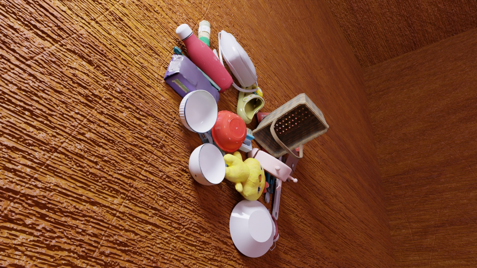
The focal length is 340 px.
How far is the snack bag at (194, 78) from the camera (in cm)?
99.6
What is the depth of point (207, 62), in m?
1.024
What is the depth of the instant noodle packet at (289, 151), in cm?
137.2
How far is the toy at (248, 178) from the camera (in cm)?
104.2
